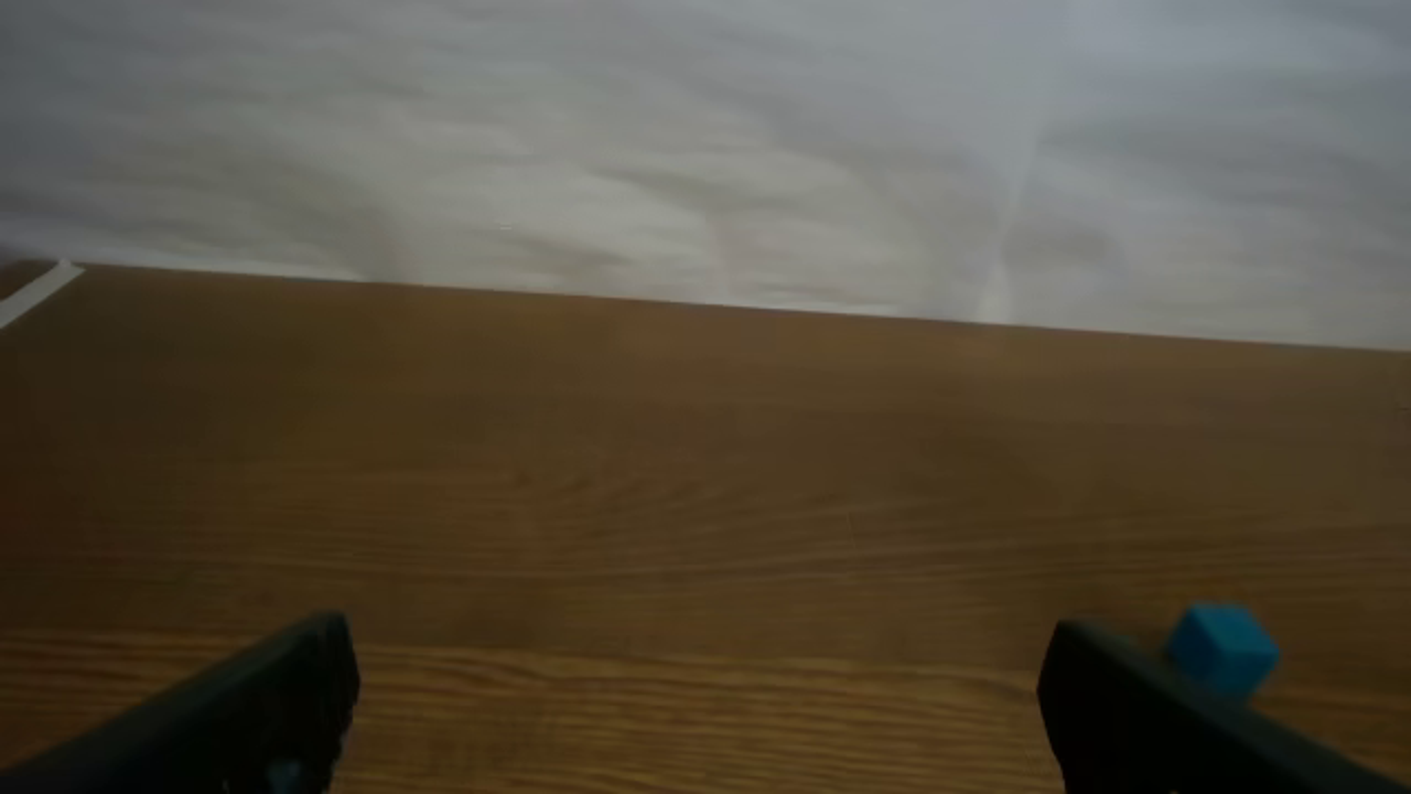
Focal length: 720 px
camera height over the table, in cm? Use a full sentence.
The camera is 25.1 centimeters above the table.
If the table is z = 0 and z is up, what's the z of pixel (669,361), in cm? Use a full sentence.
Measured up from the table, pixel (669,361) is at 0.0 centimeters.
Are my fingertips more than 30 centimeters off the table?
No.
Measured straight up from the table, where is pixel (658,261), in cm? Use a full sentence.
Measured up from the table, pixel (658,261) is at 3.4 centimeters.
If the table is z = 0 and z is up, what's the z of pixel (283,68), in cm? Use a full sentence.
Relative to the table, the height of pixel (283,68) is 17.0 centimeters.
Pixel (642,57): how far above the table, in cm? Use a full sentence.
Relative to the table, the height of pixel (642,57) is 19.5 centimeters.
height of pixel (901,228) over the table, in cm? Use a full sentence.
Measured up from the table, pixel (901,228) is at 7.8 centimeters.
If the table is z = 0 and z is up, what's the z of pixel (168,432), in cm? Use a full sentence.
Measured up from the table, pixel (168,432) is at 0.0 centimeters.
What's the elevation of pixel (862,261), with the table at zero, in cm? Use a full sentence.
Pixel (862,261) is 4.7 centimeters above the table.
